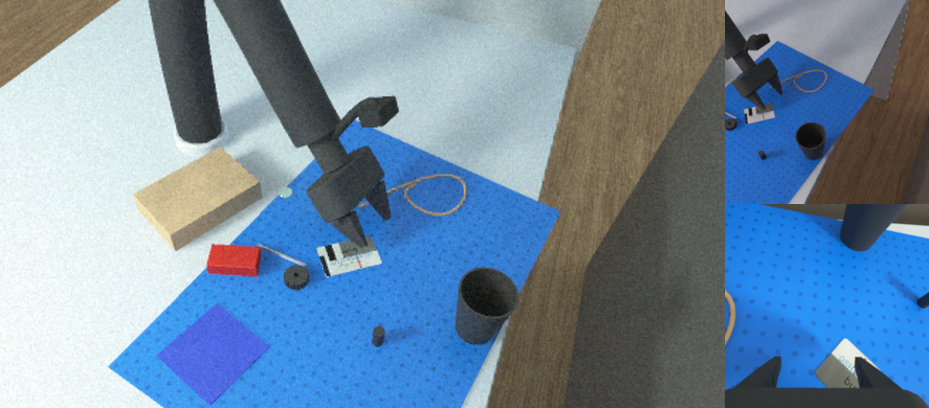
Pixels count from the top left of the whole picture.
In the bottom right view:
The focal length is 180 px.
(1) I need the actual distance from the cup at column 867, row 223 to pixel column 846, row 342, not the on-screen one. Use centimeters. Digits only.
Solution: 14.3
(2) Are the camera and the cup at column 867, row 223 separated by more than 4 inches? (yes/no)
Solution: Yes
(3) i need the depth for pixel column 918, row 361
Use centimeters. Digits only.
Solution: 22.2
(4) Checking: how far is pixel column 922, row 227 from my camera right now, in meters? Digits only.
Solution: 0.341
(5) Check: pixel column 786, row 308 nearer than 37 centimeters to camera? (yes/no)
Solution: Yes
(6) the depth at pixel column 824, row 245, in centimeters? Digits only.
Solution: 26.4
